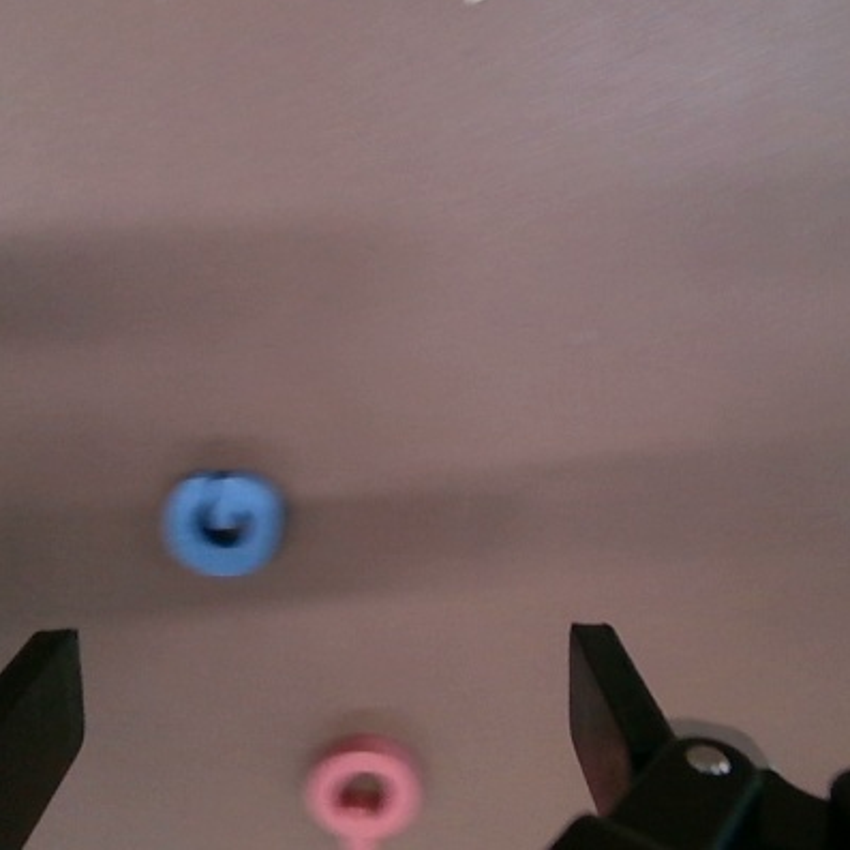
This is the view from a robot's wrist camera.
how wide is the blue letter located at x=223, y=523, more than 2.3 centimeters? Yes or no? Yes
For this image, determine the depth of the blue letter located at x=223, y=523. ~23.8 centimeters
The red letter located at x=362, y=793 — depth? ~26.4 centimeters
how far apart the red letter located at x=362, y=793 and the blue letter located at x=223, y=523 ~10.4 centimeters
